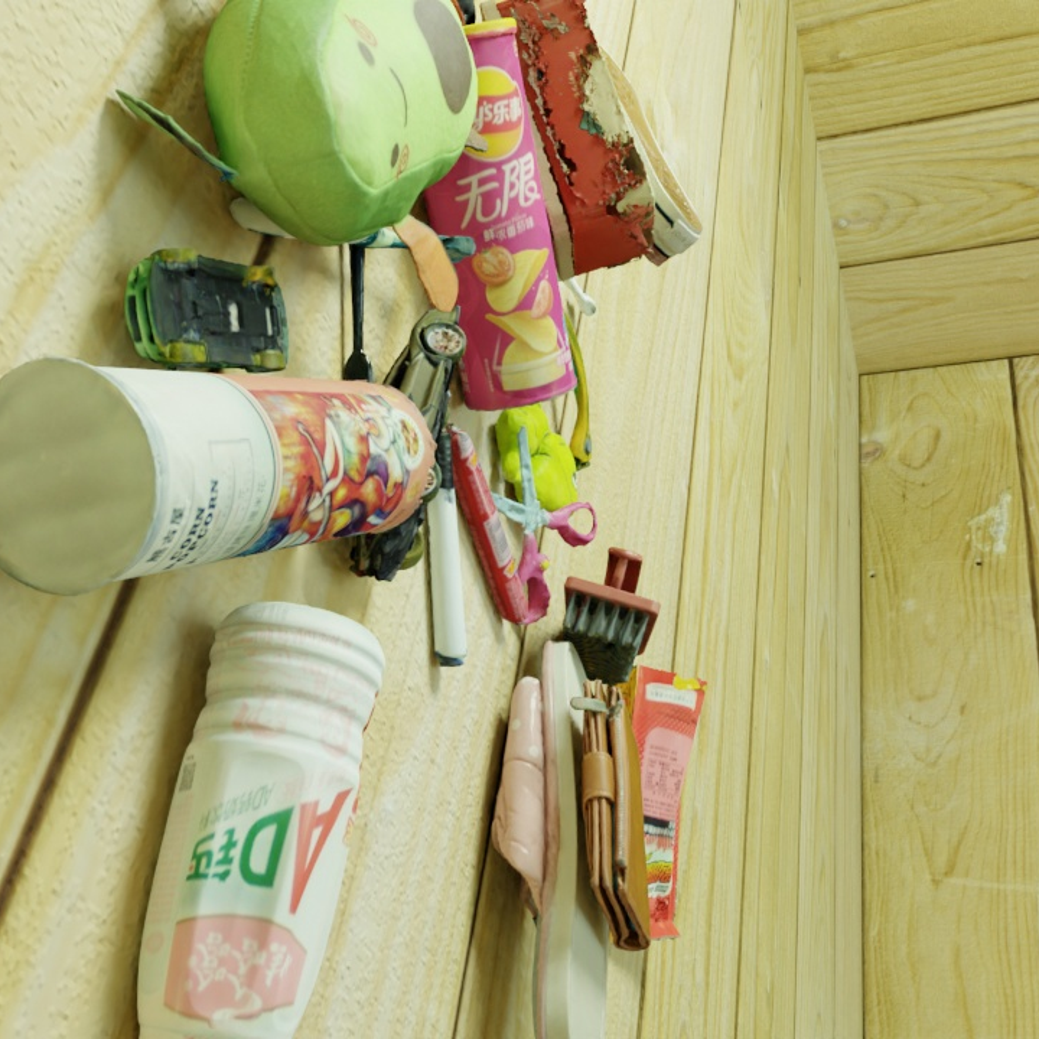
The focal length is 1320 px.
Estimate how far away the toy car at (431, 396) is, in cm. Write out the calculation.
Edges: (440, 311), (382, 581)
True size across the view: about 13.7 cm
Apparent size = sqrt((440 - 382)^2 + (581 - 311)^2) = 276 px
Distance from the camera = focal length * true size / apparent size = 1320 * 13.7 / 276 = 65.5 cm
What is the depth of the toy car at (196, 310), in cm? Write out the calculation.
Edges: (124, 310), (286, 310)
True size across the view: about 6.2 cm
Apparent size = 286 - 124 = 162 px
Distance from the camera = focal length * true size / apparent size = 1320 * 6.2 / 162 = 50.5 cm
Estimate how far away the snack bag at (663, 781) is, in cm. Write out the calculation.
Edges: (683, 677), (653, 939)
True size across the view: about 20.6 cm
Apparent size = sqrt((683 - 653)^2 + (939 - 677)^2) = 264 px
Distance from the camera = focal length * true size / apparent size = 1320 * 20.6 / 264 = 103.0 cm
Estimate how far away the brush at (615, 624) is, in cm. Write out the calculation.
Edges: (612, 547), (612, 685)
True size across the view: about 9.5 cm
Apparent size = 685 - 547 = 138 px
Distance from the camera = focal length * true size / apparent size = 1320 * 9.5 / 138 = 90.9 cm
